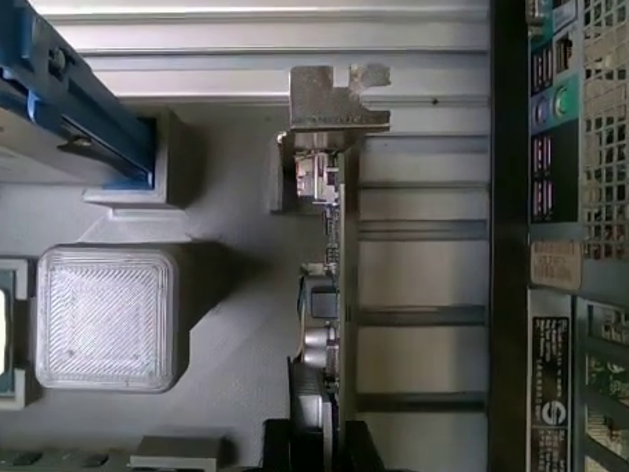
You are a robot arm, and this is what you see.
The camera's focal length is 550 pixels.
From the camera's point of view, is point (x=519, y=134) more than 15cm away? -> Yes.
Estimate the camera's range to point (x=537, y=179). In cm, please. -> Approx. 23.1cm.
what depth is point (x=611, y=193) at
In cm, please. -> Approx. 18.3cm.
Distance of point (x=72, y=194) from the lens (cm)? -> Approx. 23.8cm.
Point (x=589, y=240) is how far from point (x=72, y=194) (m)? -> Approx. 0.210m.
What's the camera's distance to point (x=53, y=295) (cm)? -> Approx. 10.1cm.
